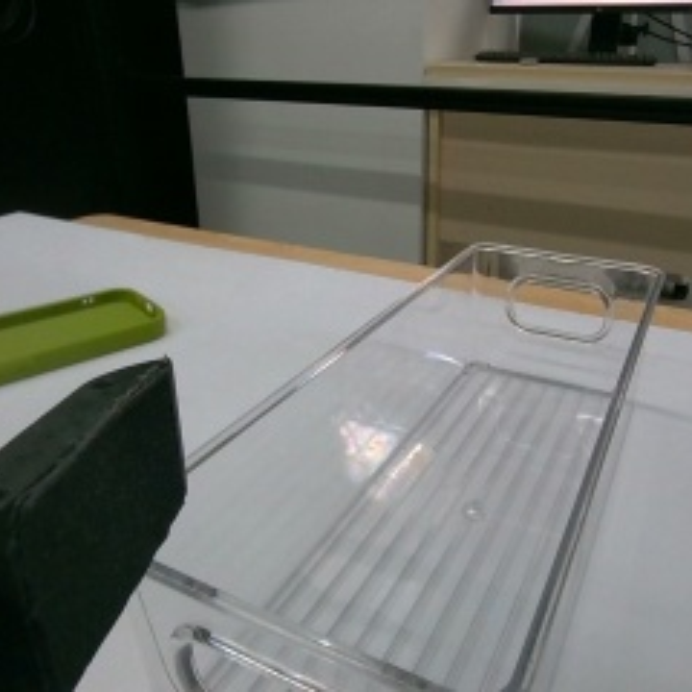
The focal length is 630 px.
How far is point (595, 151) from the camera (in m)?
1.375
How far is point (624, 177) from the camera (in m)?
1.370
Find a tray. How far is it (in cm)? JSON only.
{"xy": [361, 569], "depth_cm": 22.3}
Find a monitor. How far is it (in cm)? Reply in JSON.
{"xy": [612, 30], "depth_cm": 170.9}
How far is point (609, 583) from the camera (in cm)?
21.8
